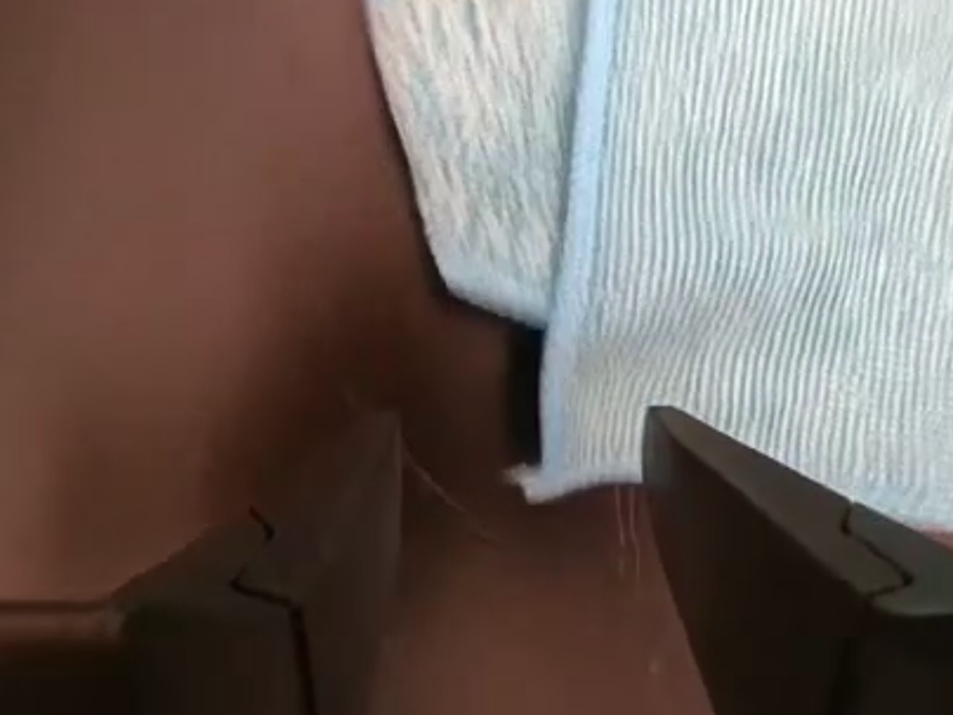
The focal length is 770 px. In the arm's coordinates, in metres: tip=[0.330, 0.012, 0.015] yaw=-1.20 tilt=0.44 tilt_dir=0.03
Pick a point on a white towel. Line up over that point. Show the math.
White towel: at (883, 175)
Where the gripper would land: (495, 433)
Gap right in the image ≈ 0.068 m
Gap up in the image ≈ 0.044 m
Image right, in the arm's axes = (cos(yaw), sin(yaw)) = (cos(-1.20), sin(-1.20)) = (0.362, -0.932)
Image up, in the arm's axes = (-sin(yaw), cos(yaw)) = (0.932, 0.362)
Move = gap right × image right + gap up × image up = 0.068 × (0.362, -0.932) + 0.044 × (0.932, 0.362) = (0.066, -0.047) m
New position = tip + move = (0.330, 0.012) + (0.066, -0.047) = (0.396, -0.035) m
Length of the move = √(0.066² + (-0.047)²) = 0.081 m
Lined up before the move (within 0.02 m)? 0.081 ≥ 0.02, so no
